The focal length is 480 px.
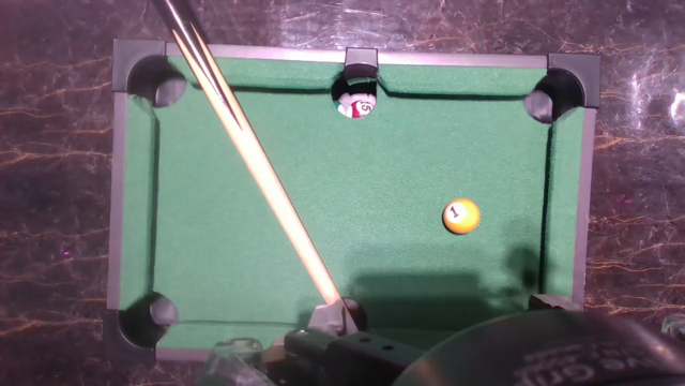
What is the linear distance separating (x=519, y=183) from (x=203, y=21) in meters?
0.296

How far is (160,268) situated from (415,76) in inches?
9.44

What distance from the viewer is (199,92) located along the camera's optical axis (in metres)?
0.367

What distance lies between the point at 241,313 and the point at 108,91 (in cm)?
22.7

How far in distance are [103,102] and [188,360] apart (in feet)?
0.767

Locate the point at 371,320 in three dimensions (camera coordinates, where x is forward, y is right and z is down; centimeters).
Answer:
(36.9, 1.7, 9.4)

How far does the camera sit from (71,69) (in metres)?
0.423

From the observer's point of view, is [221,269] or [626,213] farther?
[626,213]

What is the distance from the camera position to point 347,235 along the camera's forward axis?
1.211ft

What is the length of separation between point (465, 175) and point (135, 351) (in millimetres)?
275

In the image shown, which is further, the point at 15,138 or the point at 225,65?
the point at 15,138

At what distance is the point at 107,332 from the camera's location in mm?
355

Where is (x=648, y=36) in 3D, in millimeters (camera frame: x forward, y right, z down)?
(417, 256, -137)

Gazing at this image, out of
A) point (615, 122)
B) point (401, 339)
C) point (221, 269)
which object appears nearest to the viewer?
point (401, 339)

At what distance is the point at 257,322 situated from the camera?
37.1cm

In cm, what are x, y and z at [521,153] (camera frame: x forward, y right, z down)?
(36.6, 13.0, -3.2)

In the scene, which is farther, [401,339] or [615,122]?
[615,122]

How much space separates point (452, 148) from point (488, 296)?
0.377 ft

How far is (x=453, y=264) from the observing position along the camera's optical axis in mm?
367

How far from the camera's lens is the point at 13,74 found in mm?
424

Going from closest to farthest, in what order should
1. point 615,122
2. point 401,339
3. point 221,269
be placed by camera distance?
1. point 401,339
2. point 221,269
3. point 615,122

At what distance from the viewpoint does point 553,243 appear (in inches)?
13.90

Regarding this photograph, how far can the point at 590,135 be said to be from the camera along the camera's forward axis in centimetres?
34.8
